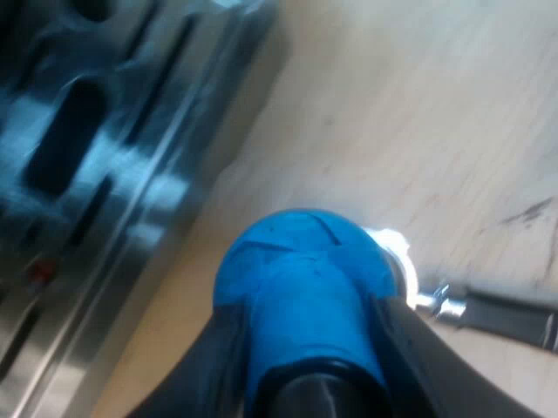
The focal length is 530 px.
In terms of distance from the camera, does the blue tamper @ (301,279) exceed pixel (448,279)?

No.

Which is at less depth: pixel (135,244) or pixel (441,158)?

Pixel (135,244).

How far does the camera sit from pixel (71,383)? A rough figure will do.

~0.21 metres.

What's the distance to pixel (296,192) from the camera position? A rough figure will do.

~0.28 metres.

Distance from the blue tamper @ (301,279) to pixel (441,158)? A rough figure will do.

~0.20 metres.

